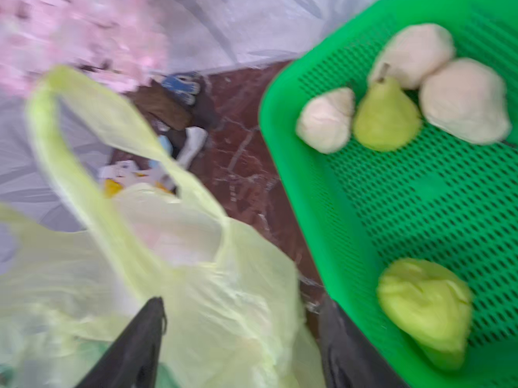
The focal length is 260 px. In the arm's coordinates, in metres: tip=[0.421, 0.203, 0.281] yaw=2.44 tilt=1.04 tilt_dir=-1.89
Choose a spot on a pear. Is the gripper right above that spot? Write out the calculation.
Pear: pixel (388, 122)
Spot straight below the gripper: (365, 304)
Offset right in the image ≈ 0.068 m
Offset up in the image ≈ 0.174 m
Image right, in the arm's axes = (cos(yaw), sin(yaw)) = (cos(2.44), sin(2.44)) = (-0.764, 0.645)
Image up, in the arm's axes = (-sin(yaw), cos(yaw)) = (-0.645, -0.764)
Move = offset right × image right + offset up × image up = 0.068 × (-0.764, 0.645) + 0.174 × (-0.645, -0.764) = (-0.164, -0.089) m
Target = tip + move = (0.421, 0.203) + (-0.164, -0.089) = (0.257, 0.114) m
Length of the move = √((-0.164)² + (-0.089)²) = 0.187 m
Lined up (within 0.02 m)? 0.187 ≥ 0.02, so no
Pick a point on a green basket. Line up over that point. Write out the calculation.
Green basket: pixel (476, 209)
Spot straight below the gripper: (365, 304)
Offset right in the image ≈ 0.126 m
Offset up in the image ≈ 0.084 m
Image right, in the arm's axes = (cos(yaw), sin(yaw)) = (cos(2.44), sin(2.44)) = (-0.764, 0.645)
Image up, in the arm's axes = (-sin(yaw), cos(yaw)) = (-0.645, -0.764)
Move = offset right × image right + offset up × image up = 0.126 × (-0.764, 0.645) + 0.084 × (-0.645, -0.764) = (-0.150, 0.017) m
Target = tip + move = (0.421, 0.203) + (-0.150, 0.017) = (0.271, 0.220) m
Length of the move = √((-0.150)² + 0.017²) = 0.151 m
Lined up to begin with (within 0.02 m)? 0.151 ≥ 0.02, so no
